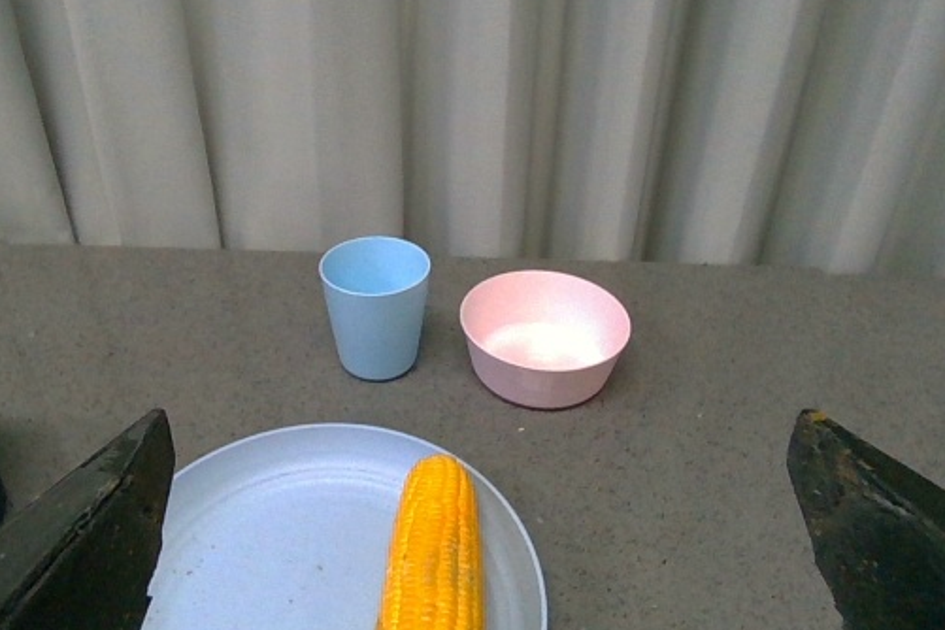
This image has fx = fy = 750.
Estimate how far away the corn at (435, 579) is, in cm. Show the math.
Actual span ≈ 4.5 cm
Edges: (385, 579), (481, 579)
Span in pixels = 481 - 385 = 96 px
Distance = focal length · actual span / span in pixels = 750 · 4.5 / 96 = 35.2 cm
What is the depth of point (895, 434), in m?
0.49
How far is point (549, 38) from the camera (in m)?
0.64
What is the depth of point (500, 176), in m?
0.67
